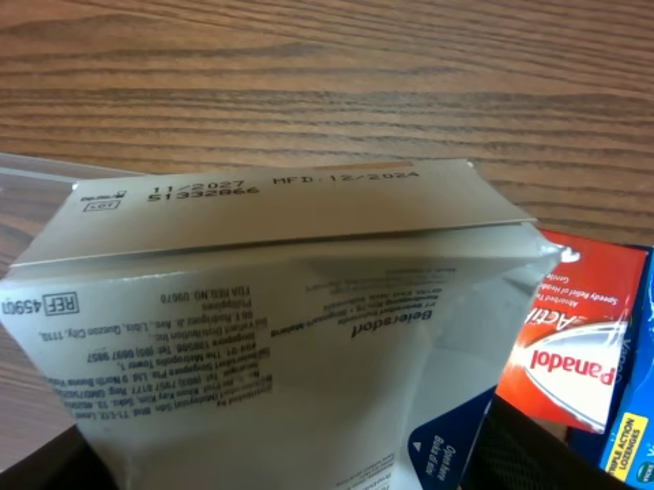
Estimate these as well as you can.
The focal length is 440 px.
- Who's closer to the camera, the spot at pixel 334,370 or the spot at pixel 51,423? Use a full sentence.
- When the spot at pixel 334,370 and the spot at pixel 51,423 are compared by distance to the camera, the closer is the spot at pixel 334,370.
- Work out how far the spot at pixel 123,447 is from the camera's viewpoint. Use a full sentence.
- Relative to the camera, the spot at pixel 123,447 sits at a depth of 5.9 cm.
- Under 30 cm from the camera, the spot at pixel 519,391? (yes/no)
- Yes.
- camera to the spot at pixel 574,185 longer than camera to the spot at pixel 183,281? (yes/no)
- Yes.
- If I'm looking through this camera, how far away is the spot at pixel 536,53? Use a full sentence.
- In this image, the depth of the spot at pixel 536,53 is roughly 23.3 cm.
